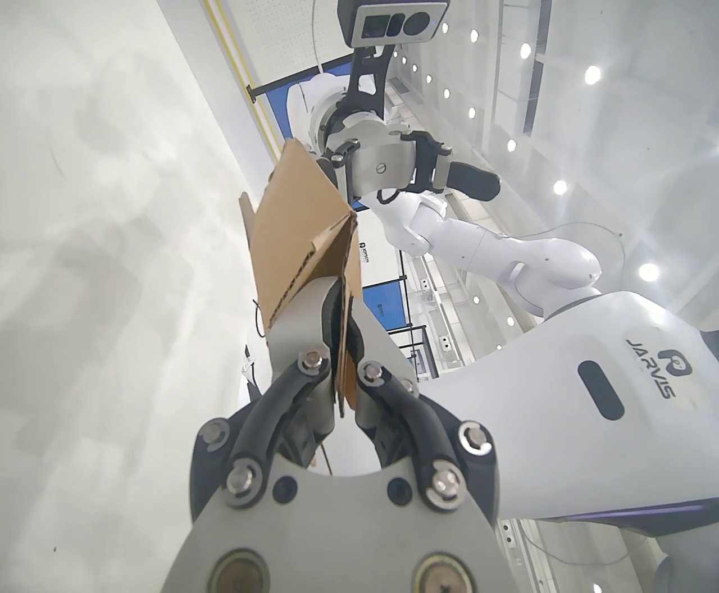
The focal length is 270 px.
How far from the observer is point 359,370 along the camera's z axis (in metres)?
0.089

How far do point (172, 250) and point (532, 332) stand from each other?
1.633 ft

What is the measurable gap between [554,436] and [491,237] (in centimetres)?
33.6

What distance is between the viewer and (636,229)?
9.641 ft

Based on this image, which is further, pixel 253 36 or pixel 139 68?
pixel 253 36

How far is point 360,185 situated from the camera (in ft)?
0.732

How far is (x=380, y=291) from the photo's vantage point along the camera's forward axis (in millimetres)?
4273

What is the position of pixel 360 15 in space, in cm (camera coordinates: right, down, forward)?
(1.0, -17.7, 15.5)

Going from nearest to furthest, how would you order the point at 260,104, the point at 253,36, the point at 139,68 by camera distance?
the point at 139,68 → the point at 253,36 → the point at 260,104

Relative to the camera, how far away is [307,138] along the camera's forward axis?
0.299m

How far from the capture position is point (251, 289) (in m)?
0.491

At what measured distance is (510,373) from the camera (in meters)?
0.372

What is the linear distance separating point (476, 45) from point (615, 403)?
6211 mm

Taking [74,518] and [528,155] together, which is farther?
[528,155]

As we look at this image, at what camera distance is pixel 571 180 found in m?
3.576

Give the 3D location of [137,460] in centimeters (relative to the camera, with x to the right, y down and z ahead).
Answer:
(-16.9, 13.0, 20.8)

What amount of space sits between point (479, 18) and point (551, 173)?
2763 millimetres

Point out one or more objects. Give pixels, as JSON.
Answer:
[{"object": "carton", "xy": [298, 224]}]
